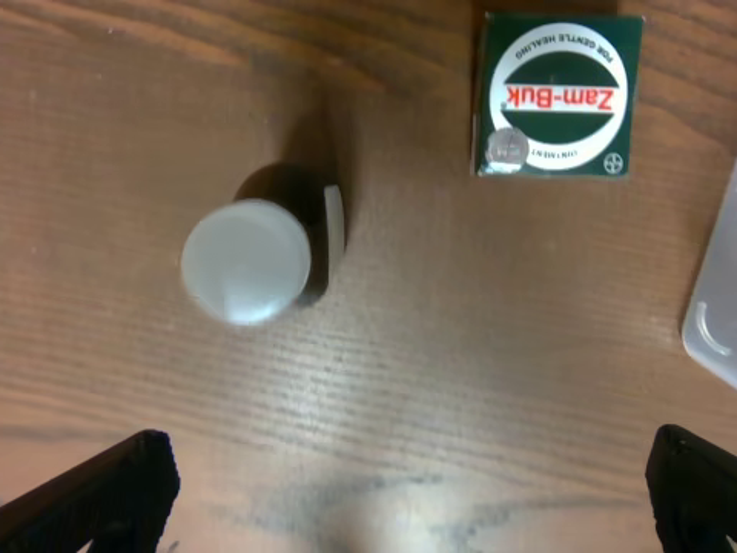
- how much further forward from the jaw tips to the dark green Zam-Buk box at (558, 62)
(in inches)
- 5.6 inches more.
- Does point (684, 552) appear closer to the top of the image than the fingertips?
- No.
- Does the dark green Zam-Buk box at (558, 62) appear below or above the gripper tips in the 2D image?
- The dark green Zam-Buk box at (558, 62) appears above the gripper tips in the 2D image.
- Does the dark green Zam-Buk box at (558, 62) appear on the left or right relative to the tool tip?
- Right for the dark green Zam-Buk box at (558, 62).
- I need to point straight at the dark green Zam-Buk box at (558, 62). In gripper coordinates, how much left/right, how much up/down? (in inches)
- It's 2.5 inches to the right and 2.5 inches up in the gripper's frame.
